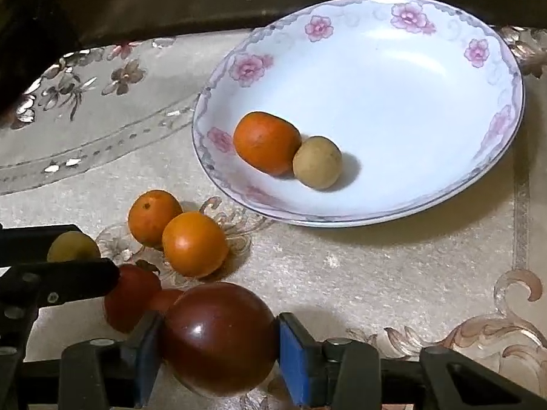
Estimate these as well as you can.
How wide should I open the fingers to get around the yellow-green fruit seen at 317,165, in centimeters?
Approx. 2.4 cm
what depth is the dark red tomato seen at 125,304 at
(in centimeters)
Approx. 21.0 cm
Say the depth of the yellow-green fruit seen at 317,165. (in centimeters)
Approx. 21.2 cm
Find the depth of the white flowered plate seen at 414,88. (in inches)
Approx. 9.4 in
